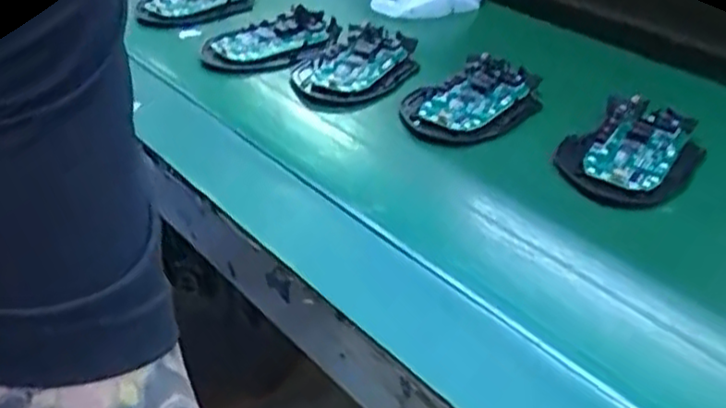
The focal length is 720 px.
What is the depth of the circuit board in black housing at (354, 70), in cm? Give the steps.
Edges: (312, 104), (401, 33)
True size ≈ 8.3 cm
Size in the image = √((401 − 312)² + (104 − 33)²) = 114 px
Distance from the camera = focal length × true size / size in the image = 720 × 8.3 / 114 = 52.4 cm
